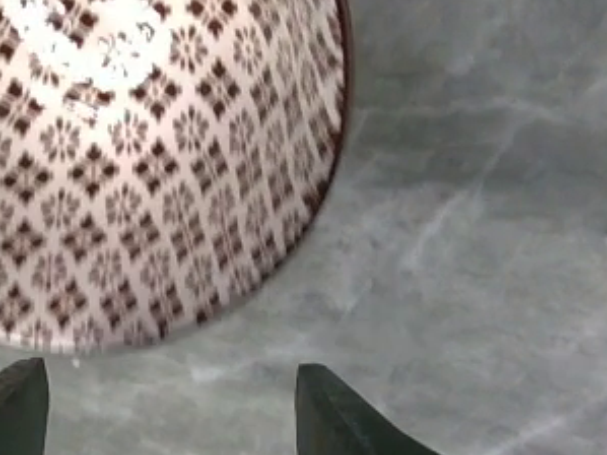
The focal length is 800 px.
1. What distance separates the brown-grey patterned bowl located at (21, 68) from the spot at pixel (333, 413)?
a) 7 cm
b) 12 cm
b
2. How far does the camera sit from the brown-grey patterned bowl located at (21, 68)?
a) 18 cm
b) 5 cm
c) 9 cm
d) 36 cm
a
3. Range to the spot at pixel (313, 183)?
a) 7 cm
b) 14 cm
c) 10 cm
b
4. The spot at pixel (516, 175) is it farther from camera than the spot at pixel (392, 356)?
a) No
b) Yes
a
